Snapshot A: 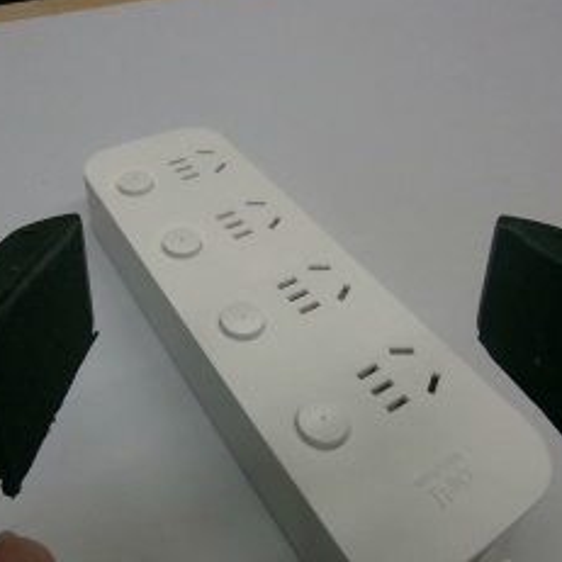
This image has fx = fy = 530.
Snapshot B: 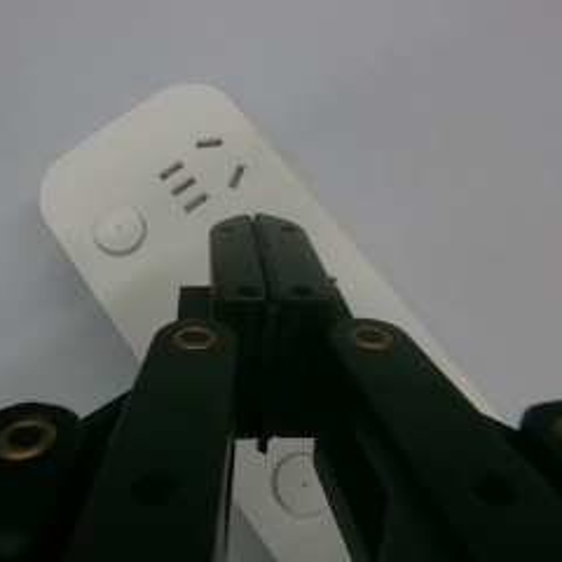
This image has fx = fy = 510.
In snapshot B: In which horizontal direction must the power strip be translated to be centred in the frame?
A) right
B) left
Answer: A
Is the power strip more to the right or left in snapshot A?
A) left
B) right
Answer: B
